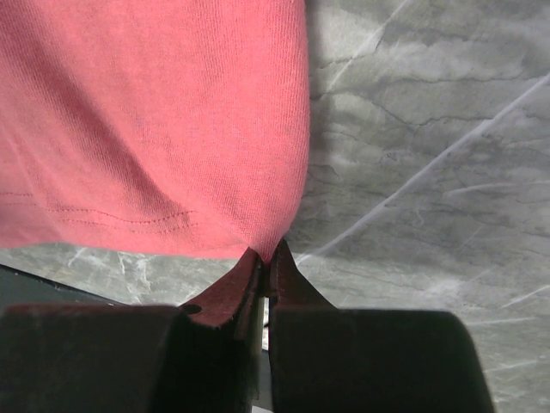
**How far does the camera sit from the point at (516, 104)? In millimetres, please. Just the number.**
90

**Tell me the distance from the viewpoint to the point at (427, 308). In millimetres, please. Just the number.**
165

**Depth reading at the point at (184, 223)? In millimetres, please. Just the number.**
149

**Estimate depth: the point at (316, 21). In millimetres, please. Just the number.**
87

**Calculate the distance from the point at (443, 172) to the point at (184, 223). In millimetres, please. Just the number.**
105

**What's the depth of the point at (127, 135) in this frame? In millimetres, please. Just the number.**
125

